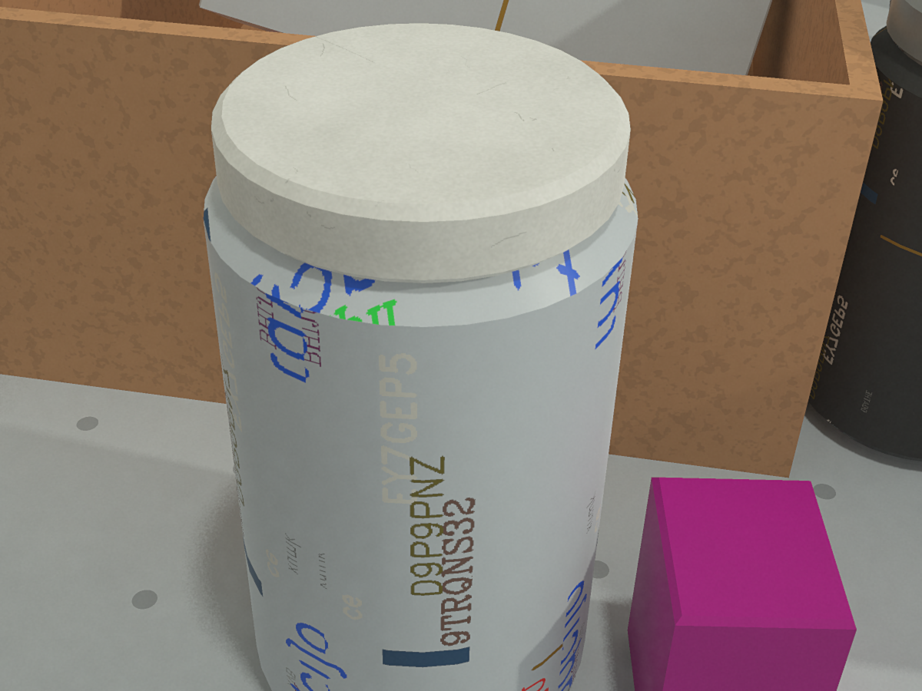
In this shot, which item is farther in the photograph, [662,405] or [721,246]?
[662,405]

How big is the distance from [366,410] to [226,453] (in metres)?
0.160

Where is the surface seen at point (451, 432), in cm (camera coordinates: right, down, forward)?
(-0.2, 1.5, 21.5)

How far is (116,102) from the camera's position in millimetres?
321

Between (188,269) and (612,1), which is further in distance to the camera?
(612,1)

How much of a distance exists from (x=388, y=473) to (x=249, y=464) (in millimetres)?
36

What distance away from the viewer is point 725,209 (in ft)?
1.015

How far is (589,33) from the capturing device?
438mm

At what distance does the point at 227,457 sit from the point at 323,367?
16.0cm

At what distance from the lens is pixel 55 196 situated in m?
0.343

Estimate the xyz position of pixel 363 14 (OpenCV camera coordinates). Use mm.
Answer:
(-35, -118, 439)

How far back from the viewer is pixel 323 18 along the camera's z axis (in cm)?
43.9

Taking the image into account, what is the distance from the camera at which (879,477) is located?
35.9 cm

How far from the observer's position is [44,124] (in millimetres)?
329

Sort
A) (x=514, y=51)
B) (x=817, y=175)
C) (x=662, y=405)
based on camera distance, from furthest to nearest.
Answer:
(x=662, y=405) > (x=817, y=175) > (x=514, y=51)

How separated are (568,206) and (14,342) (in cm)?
23.7

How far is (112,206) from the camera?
1.122ft

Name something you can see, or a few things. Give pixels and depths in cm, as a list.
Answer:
- block (737, 590): 25.0 cm
